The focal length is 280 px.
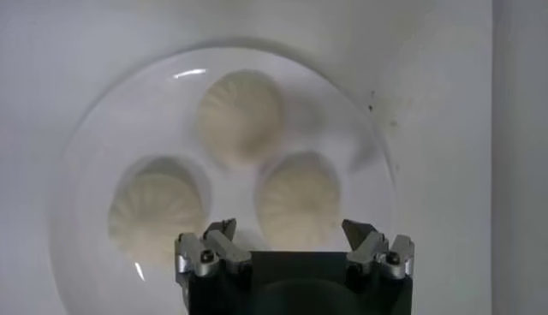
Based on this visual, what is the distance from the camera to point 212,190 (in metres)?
0.28

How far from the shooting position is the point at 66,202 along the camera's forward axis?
24.7 centimetres

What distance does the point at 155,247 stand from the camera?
263 millimetres

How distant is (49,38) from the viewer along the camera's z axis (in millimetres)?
261

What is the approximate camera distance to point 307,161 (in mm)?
289

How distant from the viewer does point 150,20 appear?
10.81 inches

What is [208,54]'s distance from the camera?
0.27 meters

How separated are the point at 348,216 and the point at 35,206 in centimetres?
29.9

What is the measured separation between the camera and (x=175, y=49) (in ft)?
0.91

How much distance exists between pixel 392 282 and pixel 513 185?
0.934ft

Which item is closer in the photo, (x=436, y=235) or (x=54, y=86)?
(x=54, y=86)

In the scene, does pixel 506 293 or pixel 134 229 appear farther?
pixel 506 293

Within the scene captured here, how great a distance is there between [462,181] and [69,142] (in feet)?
1.32

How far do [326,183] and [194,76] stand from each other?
0.17 metres

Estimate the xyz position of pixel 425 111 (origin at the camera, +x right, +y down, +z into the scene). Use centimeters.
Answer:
(16.6, -5.3, 31.3)

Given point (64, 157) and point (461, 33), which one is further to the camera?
point (461, 33)

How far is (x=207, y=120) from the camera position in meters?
0.27

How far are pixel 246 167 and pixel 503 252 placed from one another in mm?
311

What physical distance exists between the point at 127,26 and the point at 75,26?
0.151 feet

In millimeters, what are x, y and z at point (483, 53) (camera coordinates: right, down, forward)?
(241, -123, 325)

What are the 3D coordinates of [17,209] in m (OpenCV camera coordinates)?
(-0.236, 0.046, 0.253)
